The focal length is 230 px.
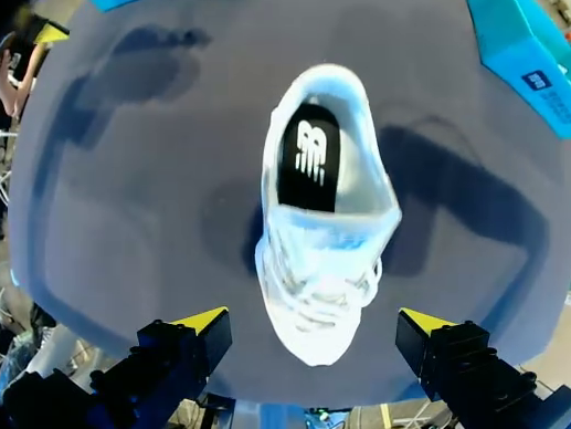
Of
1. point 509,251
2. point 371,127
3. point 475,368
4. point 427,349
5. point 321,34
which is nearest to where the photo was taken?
point 475,368

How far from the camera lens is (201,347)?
0.07m

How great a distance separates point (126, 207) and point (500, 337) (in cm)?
70.8

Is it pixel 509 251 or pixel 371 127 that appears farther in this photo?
pixel 509 251

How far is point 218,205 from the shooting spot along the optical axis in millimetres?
254

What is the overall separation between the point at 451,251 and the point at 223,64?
1.285 feet

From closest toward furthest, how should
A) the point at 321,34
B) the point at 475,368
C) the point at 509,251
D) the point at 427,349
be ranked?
the point at 475,368 < the point at 427,349 < the point at 321,34 < the point at 509,251

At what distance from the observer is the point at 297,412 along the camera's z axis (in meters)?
0.53

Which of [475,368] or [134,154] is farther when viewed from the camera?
[134,154]

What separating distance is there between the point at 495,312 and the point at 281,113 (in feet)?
1.56

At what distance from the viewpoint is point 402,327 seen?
0.295 feet

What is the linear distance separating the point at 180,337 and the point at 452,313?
14.56 inches

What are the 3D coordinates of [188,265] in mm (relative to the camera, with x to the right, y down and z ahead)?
(-118, 59, 258)

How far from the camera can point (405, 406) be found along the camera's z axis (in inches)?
45.08

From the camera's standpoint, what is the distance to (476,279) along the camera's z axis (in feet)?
0.86

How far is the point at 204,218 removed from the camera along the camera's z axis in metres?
0.26

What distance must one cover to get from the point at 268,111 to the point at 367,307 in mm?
266

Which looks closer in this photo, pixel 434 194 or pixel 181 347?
pixel 181 347

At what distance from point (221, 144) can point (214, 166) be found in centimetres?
2.6

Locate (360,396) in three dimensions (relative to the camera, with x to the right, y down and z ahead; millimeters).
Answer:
(111, 292, 275)

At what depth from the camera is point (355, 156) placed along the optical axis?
191 mm

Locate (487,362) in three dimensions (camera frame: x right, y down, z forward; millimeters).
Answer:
(64, 48, 41)

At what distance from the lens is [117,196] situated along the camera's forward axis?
252 millimetres
